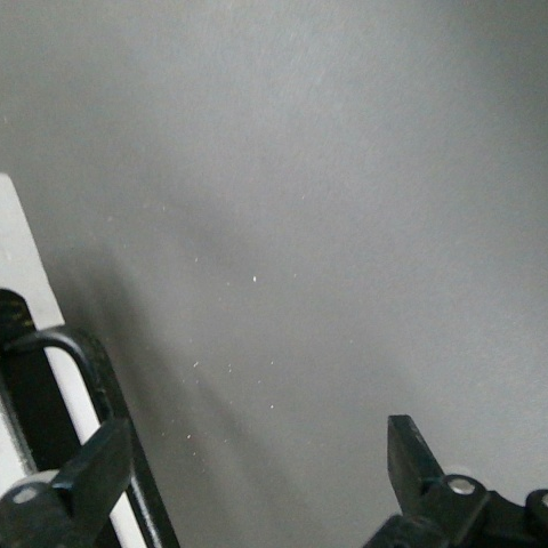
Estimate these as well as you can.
Q: how far left right up down to get on the handle @ (90, 378)
Give it in inches. Reply in plain English.
A: 3.2 inches to the left and 0.5 inches up, then it's aligned.
Q: How far forward must the end effector still travel before its fingertips draw even with the handle @ (90, 378), in inches? Reply in plain English.
A: 1.6 inches along the approach axis.
